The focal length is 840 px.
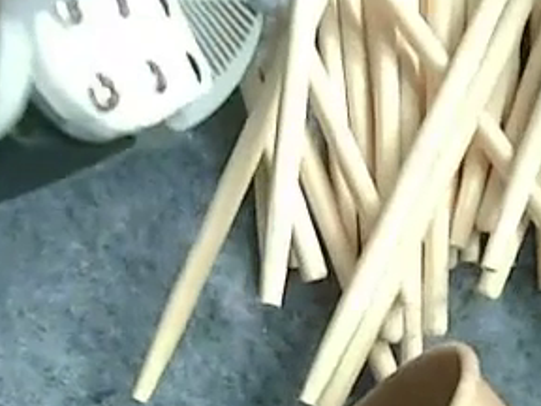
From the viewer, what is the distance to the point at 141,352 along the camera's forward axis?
19.3 cm

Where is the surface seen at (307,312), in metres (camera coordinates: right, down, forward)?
(0.008, 0.025, 0.194)

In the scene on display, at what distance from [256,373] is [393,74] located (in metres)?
0.075

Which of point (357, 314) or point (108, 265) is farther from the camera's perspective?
point (108, 265)

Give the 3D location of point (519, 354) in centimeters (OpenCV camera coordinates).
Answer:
(5.8, 3.5, 19.1)

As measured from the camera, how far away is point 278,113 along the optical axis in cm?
17.0

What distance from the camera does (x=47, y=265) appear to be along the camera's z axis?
0.196m

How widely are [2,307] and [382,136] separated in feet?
0.304

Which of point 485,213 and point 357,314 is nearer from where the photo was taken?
point 357,314

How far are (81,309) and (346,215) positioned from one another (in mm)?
63

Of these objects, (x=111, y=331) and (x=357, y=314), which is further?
(x=111, y=331)

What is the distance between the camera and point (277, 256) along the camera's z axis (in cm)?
15.8

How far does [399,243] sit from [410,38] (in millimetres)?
48

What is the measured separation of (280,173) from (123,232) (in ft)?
0.167

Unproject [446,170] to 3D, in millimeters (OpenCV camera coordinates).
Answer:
(37, -7, 177)

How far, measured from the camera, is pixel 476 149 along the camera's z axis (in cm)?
19.1

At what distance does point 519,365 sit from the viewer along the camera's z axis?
0.190m

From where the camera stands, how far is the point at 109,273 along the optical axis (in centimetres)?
19.6

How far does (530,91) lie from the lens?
193 millimetres

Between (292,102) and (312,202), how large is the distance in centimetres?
2.9

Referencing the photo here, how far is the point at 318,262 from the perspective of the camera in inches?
7.30
